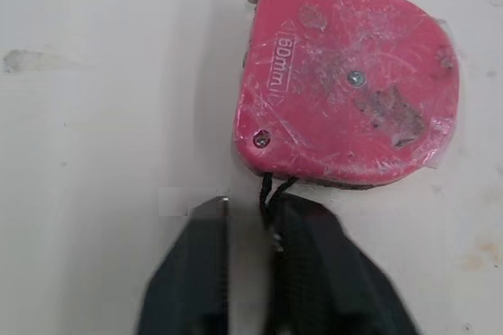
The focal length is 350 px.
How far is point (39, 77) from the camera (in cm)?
12.3
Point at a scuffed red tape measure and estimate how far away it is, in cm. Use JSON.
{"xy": [351, 91], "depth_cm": 9.9}
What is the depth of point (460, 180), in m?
0.108
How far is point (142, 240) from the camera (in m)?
0.106
